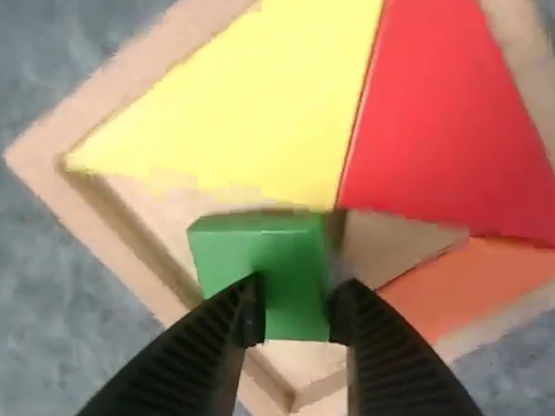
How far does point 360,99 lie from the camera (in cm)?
10.7

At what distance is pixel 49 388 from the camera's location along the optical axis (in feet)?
0.523

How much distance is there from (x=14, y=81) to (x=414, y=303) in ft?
0.405

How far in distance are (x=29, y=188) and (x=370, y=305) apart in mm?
99

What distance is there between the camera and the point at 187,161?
11.6 centimetres

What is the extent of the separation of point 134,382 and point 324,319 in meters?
0.056

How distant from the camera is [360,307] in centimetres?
10.8

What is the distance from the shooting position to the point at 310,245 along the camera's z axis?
0.115 m

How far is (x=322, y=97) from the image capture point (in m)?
0.107

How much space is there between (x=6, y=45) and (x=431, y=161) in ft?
0.359

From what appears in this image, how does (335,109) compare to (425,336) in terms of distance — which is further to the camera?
(425,336)

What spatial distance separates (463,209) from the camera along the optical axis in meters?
0.118

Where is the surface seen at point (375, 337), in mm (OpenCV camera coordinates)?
(22, 29, 99)

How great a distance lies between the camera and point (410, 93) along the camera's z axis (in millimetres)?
106

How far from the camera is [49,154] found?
115 mm

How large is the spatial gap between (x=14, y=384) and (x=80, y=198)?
8.5 centimetres

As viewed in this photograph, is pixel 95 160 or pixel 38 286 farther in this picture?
pixel 38 286

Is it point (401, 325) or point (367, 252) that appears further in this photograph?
point (367, 252)

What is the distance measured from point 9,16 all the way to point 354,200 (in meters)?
0.096

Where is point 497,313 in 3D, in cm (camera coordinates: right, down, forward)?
(6.5, 3.1, 13.2)

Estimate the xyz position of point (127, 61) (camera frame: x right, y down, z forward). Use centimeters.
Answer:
(-3.4, -3.3, 10.5)
